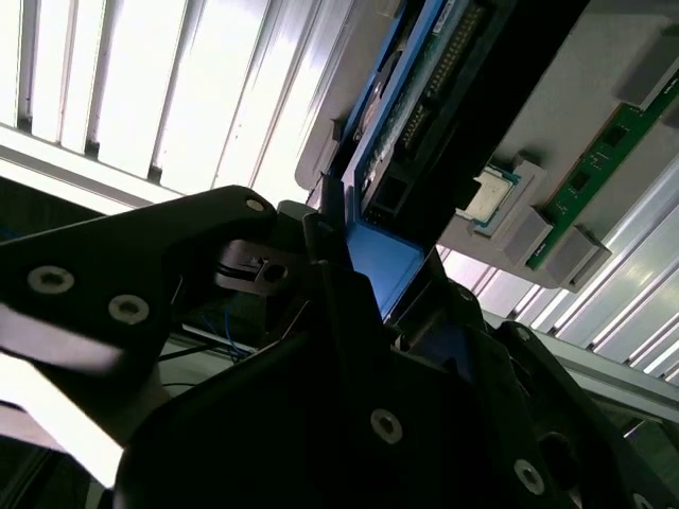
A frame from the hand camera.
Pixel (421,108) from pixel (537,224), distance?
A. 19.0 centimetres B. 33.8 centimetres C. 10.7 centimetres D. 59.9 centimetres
A
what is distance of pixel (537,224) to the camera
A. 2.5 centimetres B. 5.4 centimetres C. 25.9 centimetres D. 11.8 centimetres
C
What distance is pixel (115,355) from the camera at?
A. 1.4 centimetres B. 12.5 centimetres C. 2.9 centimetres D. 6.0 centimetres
D
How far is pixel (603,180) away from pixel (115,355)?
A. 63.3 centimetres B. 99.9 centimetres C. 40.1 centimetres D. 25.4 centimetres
D
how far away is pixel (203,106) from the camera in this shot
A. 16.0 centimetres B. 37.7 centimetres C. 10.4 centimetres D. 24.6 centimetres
D
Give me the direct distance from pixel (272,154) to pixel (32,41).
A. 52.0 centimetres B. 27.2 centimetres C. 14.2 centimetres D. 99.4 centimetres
C
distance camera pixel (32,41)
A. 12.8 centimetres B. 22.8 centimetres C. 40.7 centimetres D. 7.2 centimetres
B
